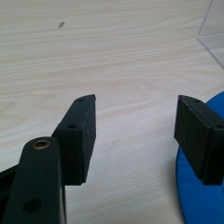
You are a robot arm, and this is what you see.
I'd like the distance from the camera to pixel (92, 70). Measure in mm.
224 mm

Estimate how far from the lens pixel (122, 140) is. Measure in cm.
17.4 cm

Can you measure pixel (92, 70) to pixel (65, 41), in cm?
6.2 cm

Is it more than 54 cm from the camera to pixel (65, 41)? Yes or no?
No

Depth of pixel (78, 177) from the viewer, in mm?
85 mm

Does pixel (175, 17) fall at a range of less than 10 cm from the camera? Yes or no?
No

